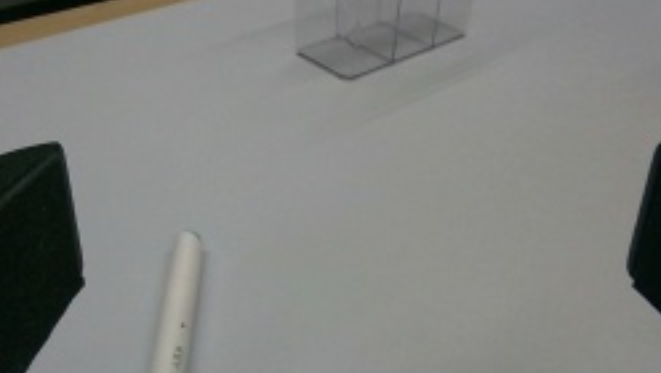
<question>farther from camera: point (475,206) than point (198,75)? True or false?</question>
<answer>False</answer>
<question>distance from camera to point (454,307)? Reply in plain English.</question>
<answer>Maybe 23.8 cm.</answer>
<question>How far does the camera sit from point (214,243)? Reply in plain English.</question>
<answer>I'd say 26.7 cm.</answer>
